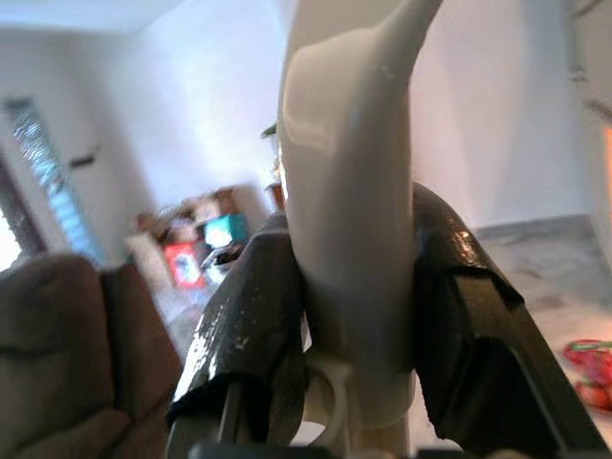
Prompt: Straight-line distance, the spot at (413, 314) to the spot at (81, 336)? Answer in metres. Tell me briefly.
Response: About 1.032 meters apart.

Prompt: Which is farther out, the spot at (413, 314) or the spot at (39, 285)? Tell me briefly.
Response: The spot at (39, 285) is deeper.

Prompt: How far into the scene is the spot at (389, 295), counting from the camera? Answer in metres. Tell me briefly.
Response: 0.065 meters.

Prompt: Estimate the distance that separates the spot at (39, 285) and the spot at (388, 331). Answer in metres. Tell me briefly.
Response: About 1.058 meters apart.

